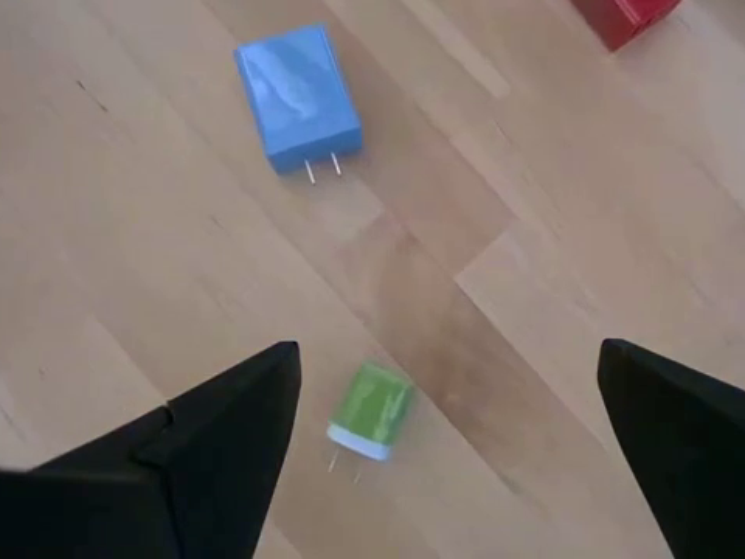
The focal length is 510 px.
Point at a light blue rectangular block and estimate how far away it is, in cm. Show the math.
Location: (309, 126)
Edges: (279, 34), (319, 158)
Span in the image = √((319 − 279)² + (158 − 34)²) = 130 px
True span ≈ 5.9 cm
Depth = focal length × true span ÷ span in the image = 510 × 5.9 ÷ 130 = 23.1 cm
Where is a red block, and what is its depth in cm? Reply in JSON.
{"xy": [620, 25], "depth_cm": 25.8}
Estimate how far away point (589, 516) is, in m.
0.24
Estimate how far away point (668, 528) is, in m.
0.08
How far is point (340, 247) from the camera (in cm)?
25.1
